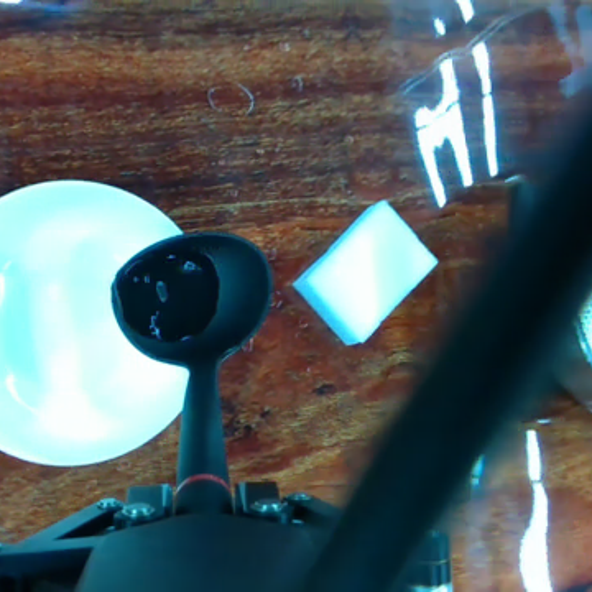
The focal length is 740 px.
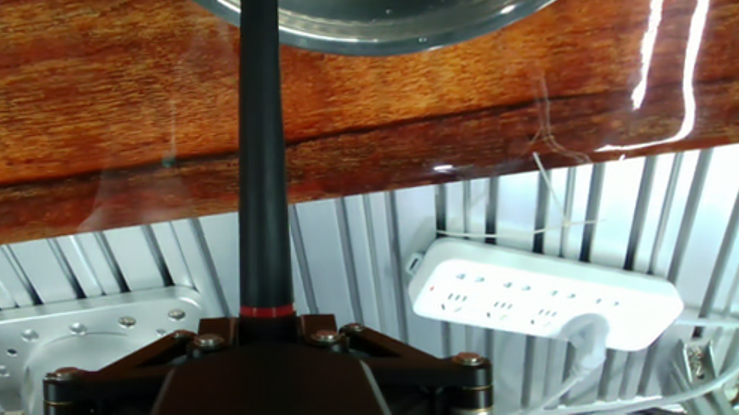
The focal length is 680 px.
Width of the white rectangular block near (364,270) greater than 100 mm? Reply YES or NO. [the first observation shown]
NO
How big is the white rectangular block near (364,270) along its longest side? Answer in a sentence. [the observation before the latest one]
The estimated length of the white rectangular block near (364,270) is 107 mm.
